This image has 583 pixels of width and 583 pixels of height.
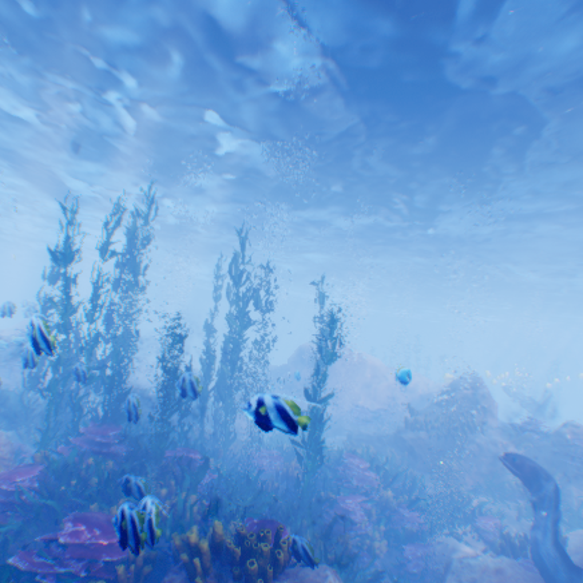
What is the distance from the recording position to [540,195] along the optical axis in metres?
19.6

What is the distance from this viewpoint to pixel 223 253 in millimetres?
39734

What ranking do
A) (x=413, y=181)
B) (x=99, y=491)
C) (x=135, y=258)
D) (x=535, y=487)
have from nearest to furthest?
(x=99, y=491) → (x=535, y=487) → (x=135, y=258) → (x=413, y=181)

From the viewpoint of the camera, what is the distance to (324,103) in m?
14.6

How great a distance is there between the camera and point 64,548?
6.26 metres

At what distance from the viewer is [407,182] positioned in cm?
1984

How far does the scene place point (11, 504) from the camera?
7770mm

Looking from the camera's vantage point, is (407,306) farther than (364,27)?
Yes

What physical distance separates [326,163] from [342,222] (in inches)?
309

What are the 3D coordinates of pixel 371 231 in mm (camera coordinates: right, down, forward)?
(4900, -3614, 27655)

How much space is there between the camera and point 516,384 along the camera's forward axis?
1965 inches

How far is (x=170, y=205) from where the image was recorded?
27.4m

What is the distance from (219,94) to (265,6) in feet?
13.9

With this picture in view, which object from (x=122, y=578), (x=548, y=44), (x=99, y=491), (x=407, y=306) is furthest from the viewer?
(x=407, y=306)

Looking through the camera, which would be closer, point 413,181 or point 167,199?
point 413,181

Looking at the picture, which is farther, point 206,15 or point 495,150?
point 495,150

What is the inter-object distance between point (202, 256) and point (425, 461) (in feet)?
103

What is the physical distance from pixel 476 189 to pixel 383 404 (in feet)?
42.3

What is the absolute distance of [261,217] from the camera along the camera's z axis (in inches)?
1083

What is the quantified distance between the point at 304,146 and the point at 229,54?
18.0 ft

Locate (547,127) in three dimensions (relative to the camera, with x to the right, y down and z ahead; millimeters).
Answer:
(8050, -5106, 14590)

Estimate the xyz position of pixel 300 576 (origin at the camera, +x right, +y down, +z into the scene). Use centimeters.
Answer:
(13, 450, 640)

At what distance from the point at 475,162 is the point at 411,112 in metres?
4.25
